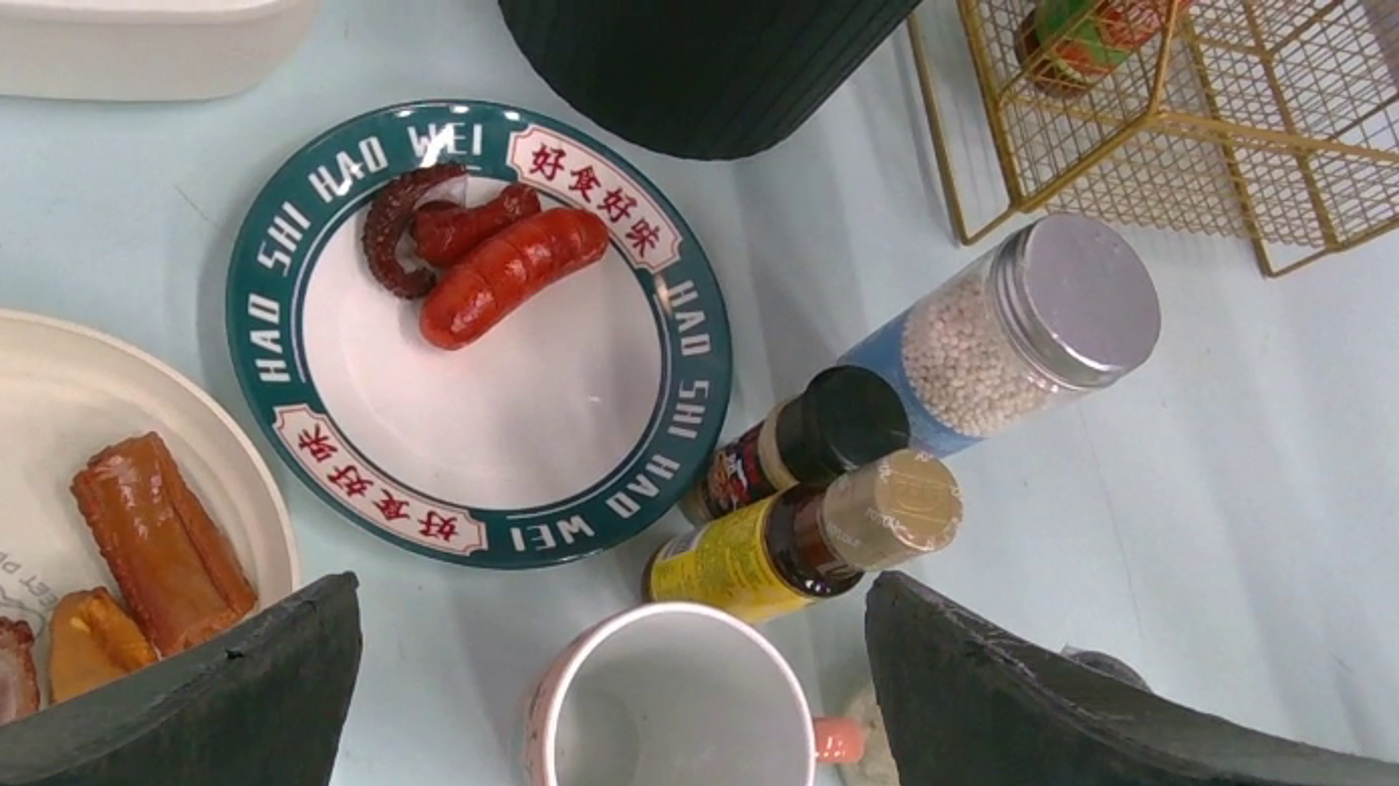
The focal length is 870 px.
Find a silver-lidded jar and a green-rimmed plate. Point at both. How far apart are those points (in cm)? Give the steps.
Silver-lidded jar: at (1027, 333), depth ≈ 27.0 cm
Green-rimmed plate: at (504, 452), depth ≈ 34.6 cm
Offset across the image ≈ 17.7 cm
Depth offset = 34.6 - 27.0 = 7.6 cm
Straight-line distance = √(offset across the image² + depth offset²) = √(17.7² + 7.6²) = 19.3 cm
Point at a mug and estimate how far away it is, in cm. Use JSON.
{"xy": [676, 744], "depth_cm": 30.3}
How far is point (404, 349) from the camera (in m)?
0.343
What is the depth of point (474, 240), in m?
0.345
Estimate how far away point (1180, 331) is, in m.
0.515
